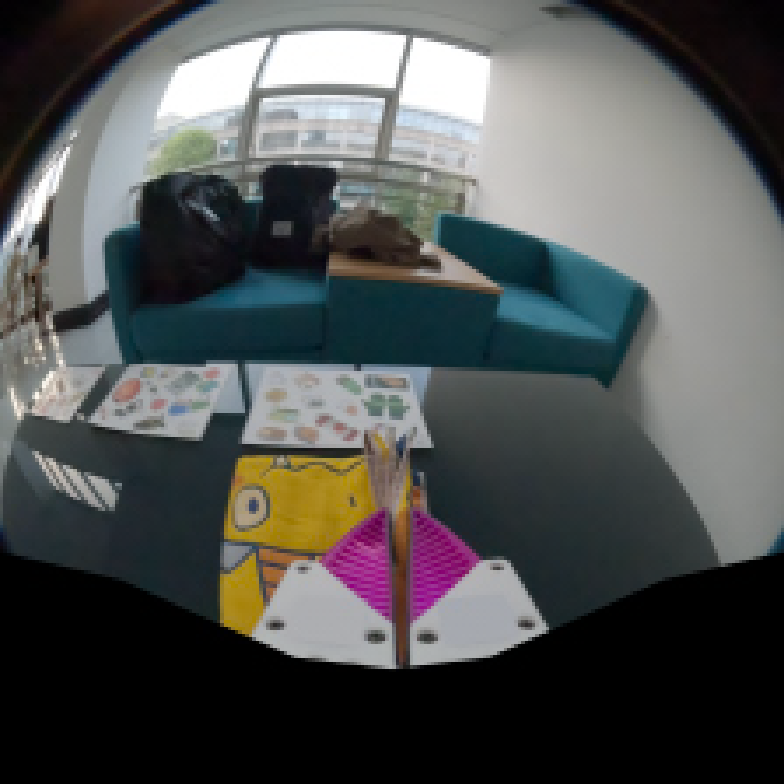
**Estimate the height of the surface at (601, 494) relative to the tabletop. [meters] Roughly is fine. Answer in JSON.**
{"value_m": 0.00}

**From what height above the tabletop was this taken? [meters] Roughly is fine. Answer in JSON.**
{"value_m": 0.24}

